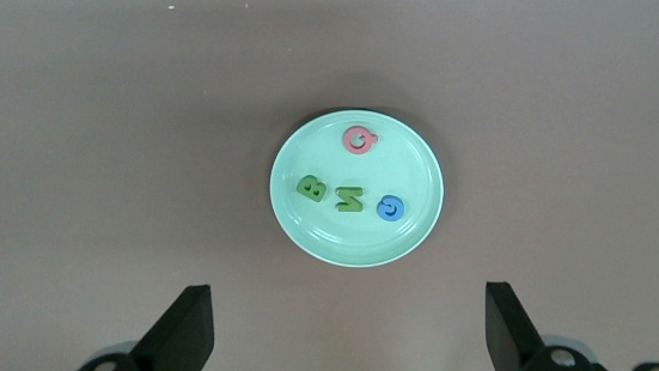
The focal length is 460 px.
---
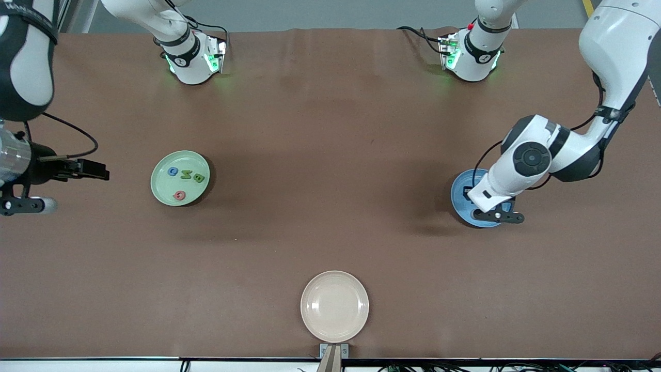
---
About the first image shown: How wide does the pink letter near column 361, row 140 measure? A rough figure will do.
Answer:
3 centimetres wide.
